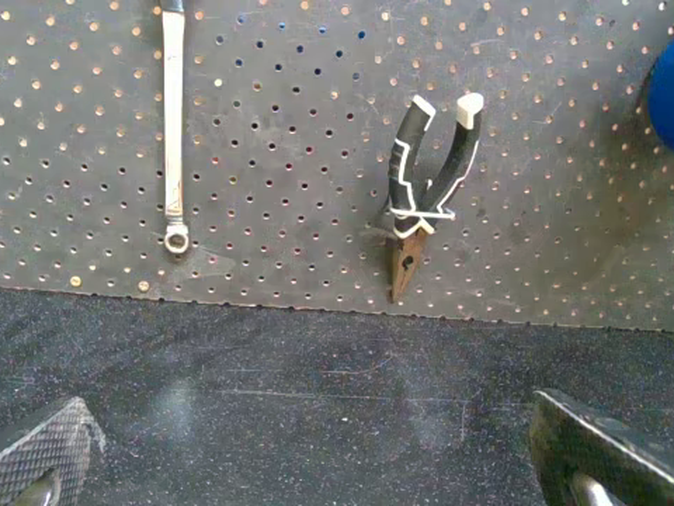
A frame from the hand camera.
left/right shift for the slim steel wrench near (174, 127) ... 3.9 in to the left
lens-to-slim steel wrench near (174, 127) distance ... 12.0 in
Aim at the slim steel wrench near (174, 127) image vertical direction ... up
